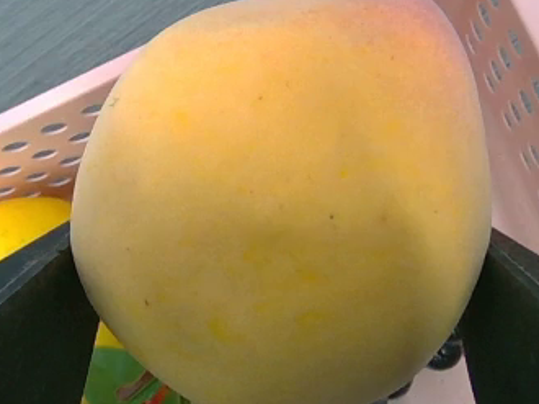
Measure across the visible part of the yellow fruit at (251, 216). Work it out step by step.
True size ≈ 7.2 cm
Edge pixels: (74, 250), (487, 172)
Apparent size = √((487 - 74)² + (250 - 172)²) = 420 px
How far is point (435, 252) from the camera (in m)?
0.10
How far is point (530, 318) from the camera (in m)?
0.10
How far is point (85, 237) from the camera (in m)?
0.11
